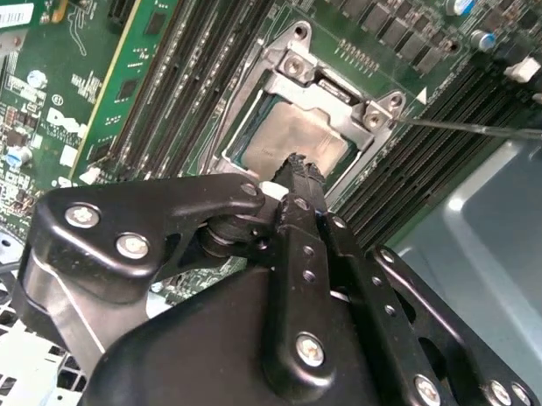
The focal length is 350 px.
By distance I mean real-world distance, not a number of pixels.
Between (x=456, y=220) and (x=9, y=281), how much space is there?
271mm

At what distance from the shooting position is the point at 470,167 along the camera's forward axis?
0.610ft

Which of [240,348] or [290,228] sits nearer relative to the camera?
[240,348]

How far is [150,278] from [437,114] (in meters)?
0.156

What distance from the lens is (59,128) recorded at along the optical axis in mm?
175

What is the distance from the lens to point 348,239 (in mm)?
118

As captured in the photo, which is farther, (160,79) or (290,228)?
(160,79)

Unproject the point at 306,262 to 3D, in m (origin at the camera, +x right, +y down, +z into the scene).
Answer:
(0.009, 0.015, 0.087)

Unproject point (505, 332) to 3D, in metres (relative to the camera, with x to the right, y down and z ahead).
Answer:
(0.094, 0.052, 0.137)

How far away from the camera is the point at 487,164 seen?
0.183 metres

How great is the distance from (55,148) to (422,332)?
0.189 metres

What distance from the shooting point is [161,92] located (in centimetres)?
16.2

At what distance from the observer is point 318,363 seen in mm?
61

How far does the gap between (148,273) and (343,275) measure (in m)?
0.054

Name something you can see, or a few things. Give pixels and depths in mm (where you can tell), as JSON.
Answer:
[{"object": "cpu cover", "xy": [341, 99], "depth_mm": 161}, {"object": "thin metal rod", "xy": [468, 127]}]

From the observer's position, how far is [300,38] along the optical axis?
152 mm

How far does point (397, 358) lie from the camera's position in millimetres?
69

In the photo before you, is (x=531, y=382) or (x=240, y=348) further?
(x=531, y=382)
